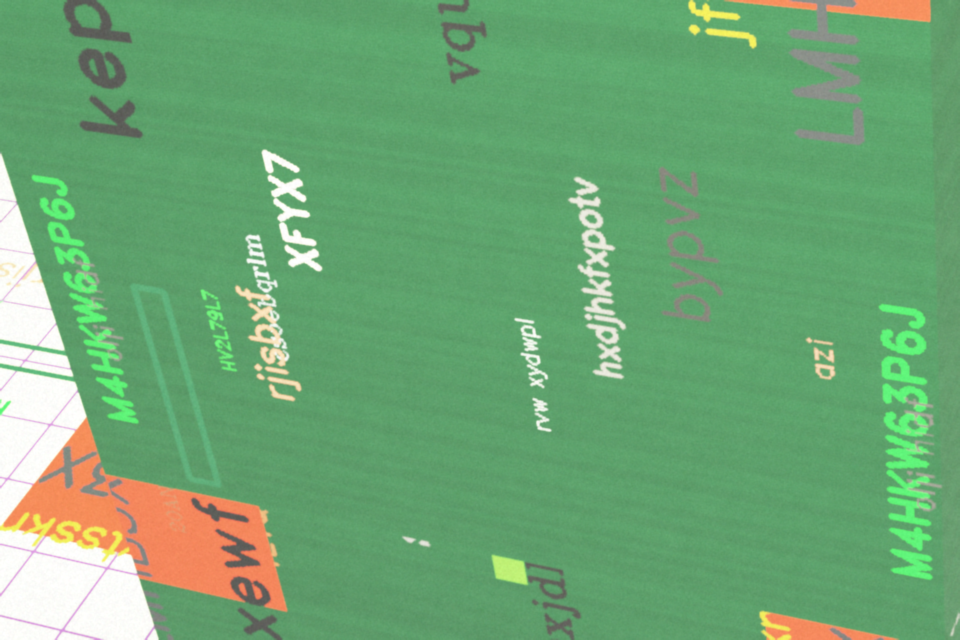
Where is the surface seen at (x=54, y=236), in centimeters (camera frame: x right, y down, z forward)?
(-8.8, -1.7, 48.9)

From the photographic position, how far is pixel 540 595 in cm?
49.9

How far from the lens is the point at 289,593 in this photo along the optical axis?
0.535m

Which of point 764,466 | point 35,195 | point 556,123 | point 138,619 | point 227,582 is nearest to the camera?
point 556,123

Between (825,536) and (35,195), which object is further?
(35,195)

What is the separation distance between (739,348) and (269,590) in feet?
0.502

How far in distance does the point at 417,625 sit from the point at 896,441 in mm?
137

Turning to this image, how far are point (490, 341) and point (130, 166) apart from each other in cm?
7.9

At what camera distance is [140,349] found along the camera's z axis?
19.72 inches

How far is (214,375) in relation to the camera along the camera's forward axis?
0.496 m

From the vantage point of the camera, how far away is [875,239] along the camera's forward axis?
0.402m

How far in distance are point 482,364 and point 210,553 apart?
0.353 feet

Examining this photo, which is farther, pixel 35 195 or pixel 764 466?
pixel 35 195

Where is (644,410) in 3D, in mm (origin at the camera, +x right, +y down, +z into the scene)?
(31, 17, 451)

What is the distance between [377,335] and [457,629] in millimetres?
83

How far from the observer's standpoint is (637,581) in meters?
0.483

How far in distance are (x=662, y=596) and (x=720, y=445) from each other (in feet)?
0.158

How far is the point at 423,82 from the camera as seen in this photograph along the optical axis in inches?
16.58

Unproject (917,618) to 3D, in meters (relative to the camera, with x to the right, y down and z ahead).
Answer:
(0.084, 0.058, 0.457)

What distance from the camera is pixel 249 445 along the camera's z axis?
1.662 ft

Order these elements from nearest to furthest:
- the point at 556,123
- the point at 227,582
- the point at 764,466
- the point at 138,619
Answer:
1. the point at 556,123
2. the point at 764,466
3. the point at 227,582
4. the point at 138,619

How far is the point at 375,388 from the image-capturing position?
1.569 ft

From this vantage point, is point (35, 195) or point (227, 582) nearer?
point (35, 195)
